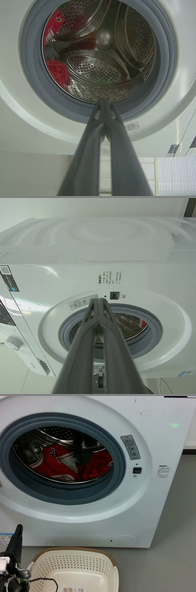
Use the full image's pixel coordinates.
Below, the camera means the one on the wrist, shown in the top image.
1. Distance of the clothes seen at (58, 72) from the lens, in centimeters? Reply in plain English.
53.9 cm or so.
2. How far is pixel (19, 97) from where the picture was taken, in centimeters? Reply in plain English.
37.3 cm or so.
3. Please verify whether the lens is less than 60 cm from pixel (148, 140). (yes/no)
yes
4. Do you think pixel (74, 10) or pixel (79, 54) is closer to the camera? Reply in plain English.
Pixel (74, 10), I think.
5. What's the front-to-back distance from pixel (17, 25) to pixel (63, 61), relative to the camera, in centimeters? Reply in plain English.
43.8 cm, approximately.
